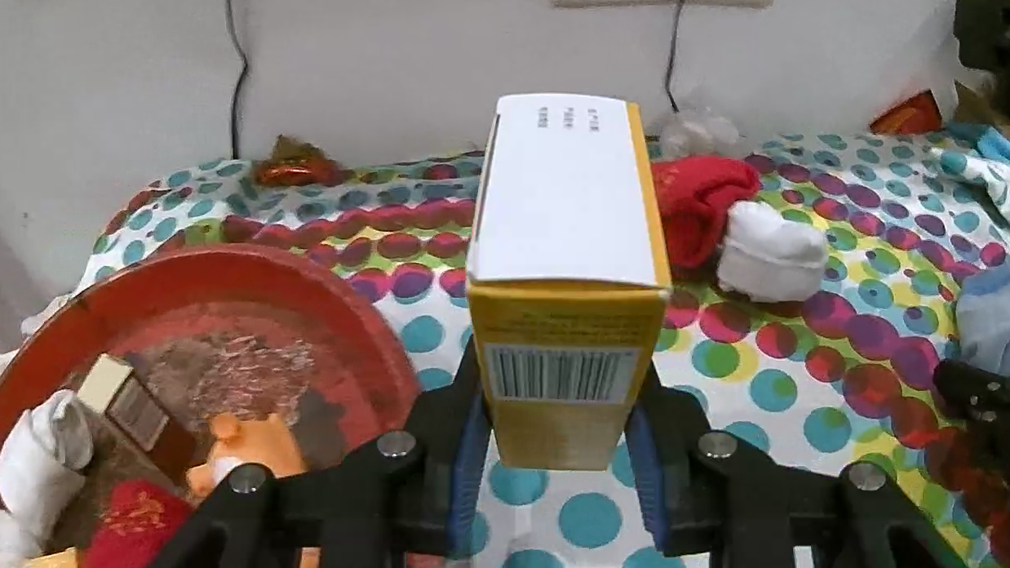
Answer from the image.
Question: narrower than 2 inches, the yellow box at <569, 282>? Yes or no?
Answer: Yes.

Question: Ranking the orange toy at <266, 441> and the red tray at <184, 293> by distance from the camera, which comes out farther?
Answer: red tray

